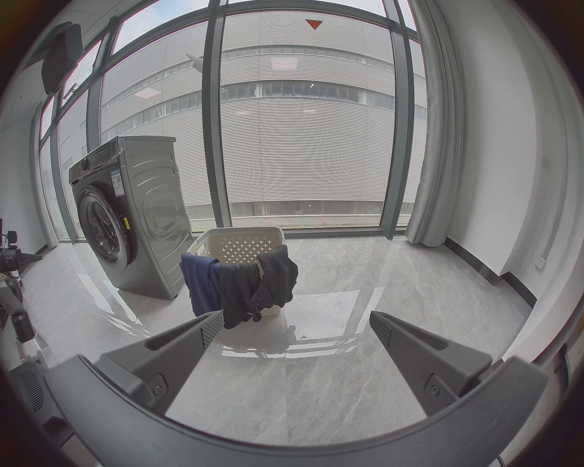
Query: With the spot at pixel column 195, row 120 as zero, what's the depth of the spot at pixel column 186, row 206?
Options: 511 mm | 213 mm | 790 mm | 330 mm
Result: 330 mm
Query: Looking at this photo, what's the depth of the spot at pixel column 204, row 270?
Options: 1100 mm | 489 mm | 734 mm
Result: 489 mm
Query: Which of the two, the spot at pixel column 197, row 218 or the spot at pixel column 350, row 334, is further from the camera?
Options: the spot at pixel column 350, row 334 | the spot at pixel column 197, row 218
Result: the spot at pixel column 197, row 218
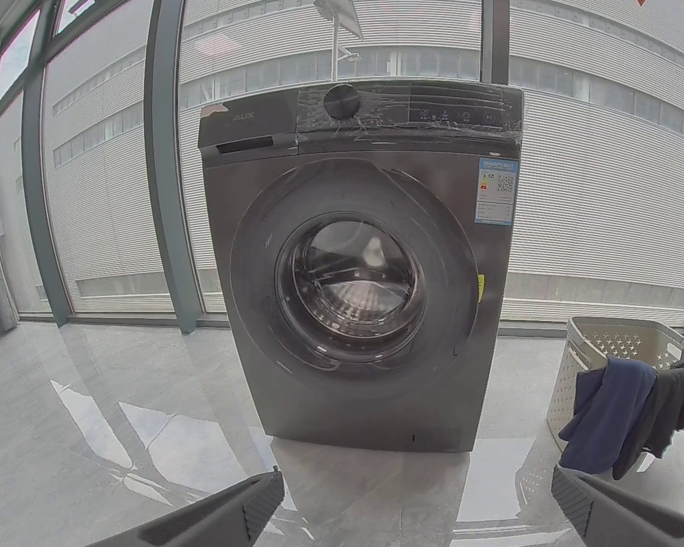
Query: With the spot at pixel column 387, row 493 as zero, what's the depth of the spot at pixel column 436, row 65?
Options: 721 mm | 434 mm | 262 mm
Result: 434 mm
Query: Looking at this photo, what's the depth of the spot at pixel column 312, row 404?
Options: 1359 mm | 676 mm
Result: 676 mm
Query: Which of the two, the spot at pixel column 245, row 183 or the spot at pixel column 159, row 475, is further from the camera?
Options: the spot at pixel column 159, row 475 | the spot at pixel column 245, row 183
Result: the spot at pixel column 159, row 475
